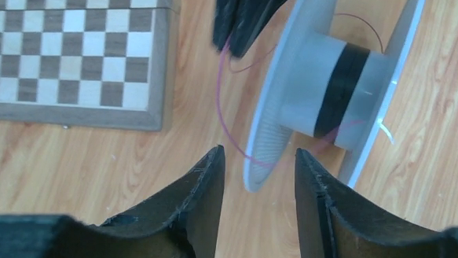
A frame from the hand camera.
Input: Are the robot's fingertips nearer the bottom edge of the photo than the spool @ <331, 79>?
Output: yes
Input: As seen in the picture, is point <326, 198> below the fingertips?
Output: yes
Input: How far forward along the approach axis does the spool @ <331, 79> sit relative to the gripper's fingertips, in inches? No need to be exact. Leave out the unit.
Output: 3
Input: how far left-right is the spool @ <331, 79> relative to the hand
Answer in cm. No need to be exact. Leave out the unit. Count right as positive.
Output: 5
